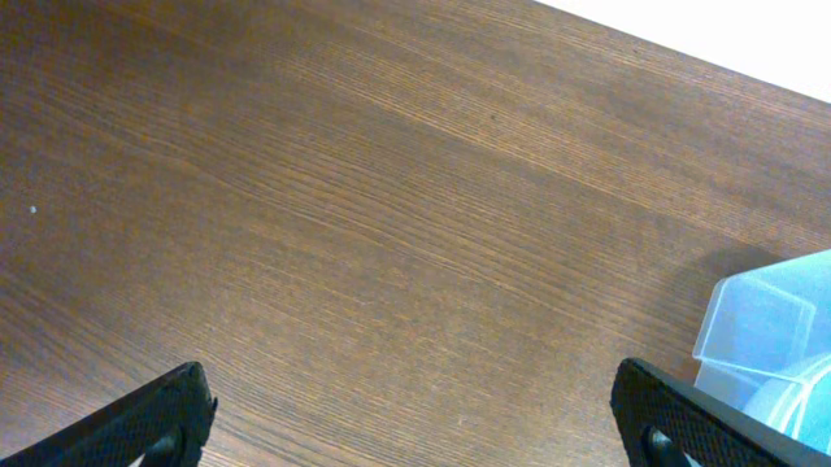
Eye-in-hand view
I need to center on the container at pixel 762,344. Shift left or right?
Right.
How much approach distance remains between the fingertips and the container?
Roughly 16.9 centimeters.
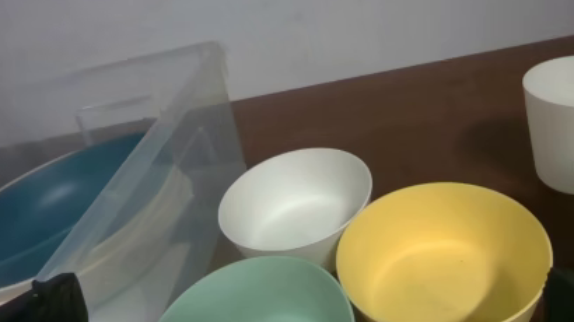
I need to center on the container at pixel 136,245. Shift left or right?
Left.
How much approach distance remains between the fingertips and the white bowl at pixel 289,205?
Roughly 26.6 centimeters.
